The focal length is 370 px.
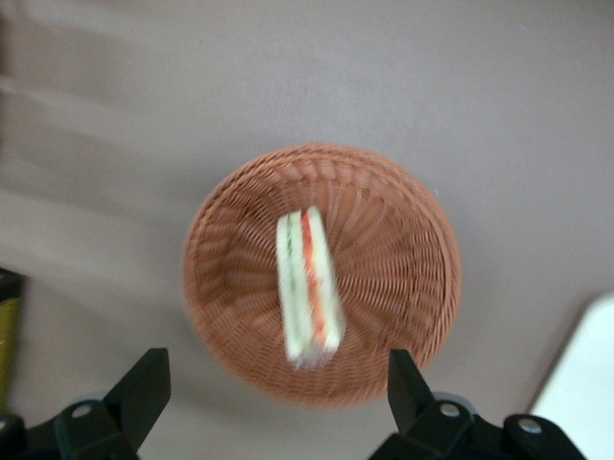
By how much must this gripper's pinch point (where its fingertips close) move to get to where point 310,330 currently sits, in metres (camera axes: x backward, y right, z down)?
(-0.167, 0.013, 0.032)

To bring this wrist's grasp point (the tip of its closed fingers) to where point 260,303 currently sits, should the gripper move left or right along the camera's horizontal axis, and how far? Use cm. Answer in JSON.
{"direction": "left", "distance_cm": 4.5}

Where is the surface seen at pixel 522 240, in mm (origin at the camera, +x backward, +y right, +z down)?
(-416, 239, 6)

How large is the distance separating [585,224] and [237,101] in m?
0.405

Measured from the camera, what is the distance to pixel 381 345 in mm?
431

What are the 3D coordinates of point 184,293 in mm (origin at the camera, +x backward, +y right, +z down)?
(-400, -134, 63)

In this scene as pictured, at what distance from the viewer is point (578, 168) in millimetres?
395

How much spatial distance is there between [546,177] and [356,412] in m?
0.360

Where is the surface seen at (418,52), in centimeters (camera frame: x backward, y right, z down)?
(-37.8, 11.1, -18.7)

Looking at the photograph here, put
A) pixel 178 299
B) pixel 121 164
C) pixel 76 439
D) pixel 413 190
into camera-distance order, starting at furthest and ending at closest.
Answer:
pixel 178 299, pixel 121 164, pixel 413 190, pixel 76 439

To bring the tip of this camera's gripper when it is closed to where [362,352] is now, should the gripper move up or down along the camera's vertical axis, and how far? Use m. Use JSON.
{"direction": "down", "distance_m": 0.085}

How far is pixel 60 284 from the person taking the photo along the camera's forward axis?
46.0 cm

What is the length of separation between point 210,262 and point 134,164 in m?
0.142

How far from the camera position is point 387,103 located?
0.391m

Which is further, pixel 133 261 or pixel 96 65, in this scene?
pixel 133 261

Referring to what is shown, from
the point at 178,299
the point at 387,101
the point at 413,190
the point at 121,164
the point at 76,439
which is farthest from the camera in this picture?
the point at 178,299

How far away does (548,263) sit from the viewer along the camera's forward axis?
0.420 meters

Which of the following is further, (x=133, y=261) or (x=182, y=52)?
(x=133, y=261)

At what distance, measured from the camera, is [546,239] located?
414 millimetres

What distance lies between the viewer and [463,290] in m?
0.433

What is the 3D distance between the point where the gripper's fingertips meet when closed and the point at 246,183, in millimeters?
240

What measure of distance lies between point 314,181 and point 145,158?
194 millimetres

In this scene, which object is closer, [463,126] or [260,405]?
[463,126]

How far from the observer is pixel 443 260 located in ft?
1.236

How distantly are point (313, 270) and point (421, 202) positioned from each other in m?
0.125

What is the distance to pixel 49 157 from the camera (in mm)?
424

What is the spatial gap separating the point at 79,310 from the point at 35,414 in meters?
0.177
